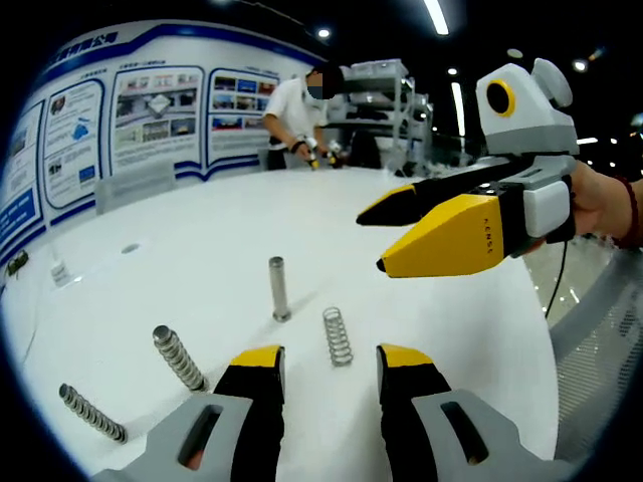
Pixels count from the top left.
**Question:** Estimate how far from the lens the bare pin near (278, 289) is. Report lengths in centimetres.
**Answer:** The depth of the bare pin near (278, 289) is 16.1cm.

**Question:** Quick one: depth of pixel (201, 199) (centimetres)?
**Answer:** Looking through the camera, pixel (201, 199) is about 57.6cm away.

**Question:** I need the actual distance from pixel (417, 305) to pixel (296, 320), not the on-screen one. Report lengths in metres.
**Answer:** distance from pixel (417, 305) to pixel (296, 320) is roughly 0.120m

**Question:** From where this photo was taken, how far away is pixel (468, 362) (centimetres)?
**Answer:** Along the camera's viewing axis, pixel (468, 362) is 12.7cm out.

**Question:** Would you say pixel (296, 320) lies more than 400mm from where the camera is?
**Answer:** nope

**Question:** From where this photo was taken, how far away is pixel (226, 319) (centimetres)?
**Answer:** Pixel (226, 319) sits 16.8cm from the camera.

